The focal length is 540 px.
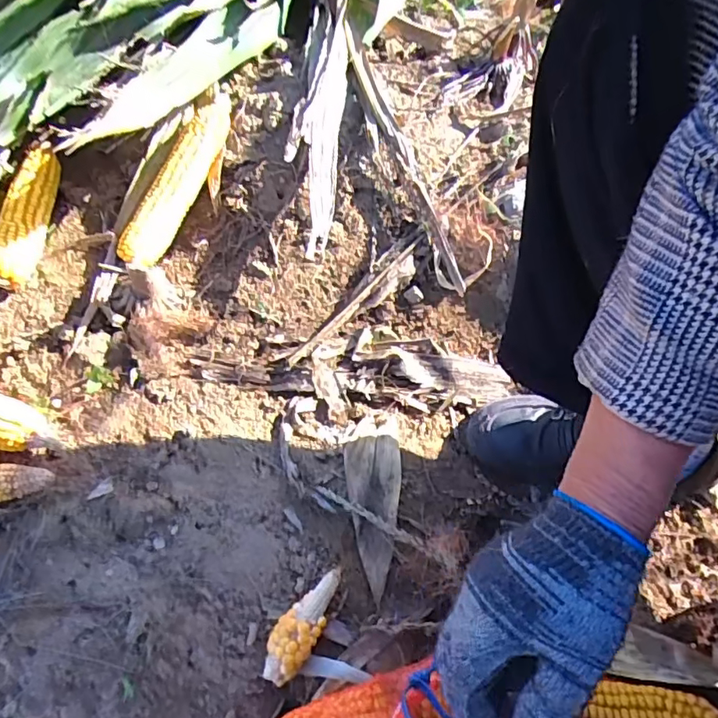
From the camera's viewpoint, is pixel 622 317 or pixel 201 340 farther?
pixel 201 340

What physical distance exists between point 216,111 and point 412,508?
1.728 feet

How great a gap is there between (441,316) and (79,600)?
18.51 inches

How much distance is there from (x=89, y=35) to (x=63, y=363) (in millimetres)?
374

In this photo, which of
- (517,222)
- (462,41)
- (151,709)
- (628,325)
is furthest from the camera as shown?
(462,41)

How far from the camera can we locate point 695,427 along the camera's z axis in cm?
27.4

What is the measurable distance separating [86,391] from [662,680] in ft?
2.069

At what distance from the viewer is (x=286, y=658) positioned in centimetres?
45.2

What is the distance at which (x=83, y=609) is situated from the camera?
0.488 m

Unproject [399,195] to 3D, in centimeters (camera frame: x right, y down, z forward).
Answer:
(5.3, -21.0, 69.9)

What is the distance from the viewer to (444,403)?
60.7cm

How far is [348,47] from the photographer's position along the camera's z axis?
716mm

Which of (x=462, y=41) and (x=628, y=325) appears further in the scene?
(x=462, y=41)

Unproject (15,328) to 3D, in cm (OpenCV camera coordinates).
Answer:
(-38.9, -3.5, 61.5)

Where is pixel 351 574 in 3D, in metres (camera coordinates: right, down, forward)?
(-0.007, 0.201, 0.506)

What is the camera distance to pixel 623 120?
30.5 centimetres

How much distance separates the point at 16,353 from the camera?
1.972 feet

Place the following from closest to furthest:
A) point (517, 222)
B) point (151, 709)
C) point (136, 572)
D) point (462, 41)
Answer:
point (151, 709)
point (136, 572)
point (517, 222)
point (462, 41)

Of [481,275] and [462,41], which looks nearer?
[481,275]

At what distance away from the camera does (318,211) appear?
61.8 centimetres

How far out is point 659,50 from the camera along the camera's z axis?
281 millimetres

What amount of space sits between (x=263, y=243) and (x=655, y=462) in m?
0.522

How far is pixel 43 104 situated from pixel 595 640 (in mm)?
750
